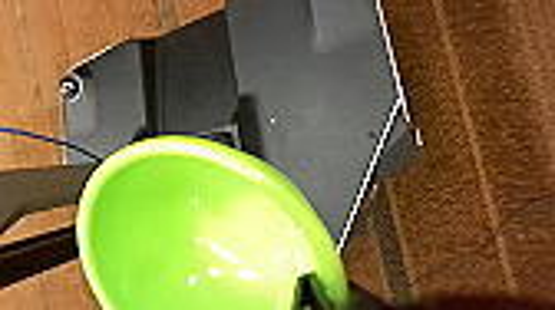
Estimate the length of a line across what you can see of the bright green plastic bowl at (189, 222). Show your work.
Physical span ≈ 11.5 cm
Endpoints: (77, 222), (322, 222)
Apparent span = 322 - 77 = 245 px
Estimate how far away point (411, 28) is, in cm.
65.0
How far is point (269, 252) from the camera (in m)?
0.152
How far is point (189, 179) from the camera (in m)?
0.156
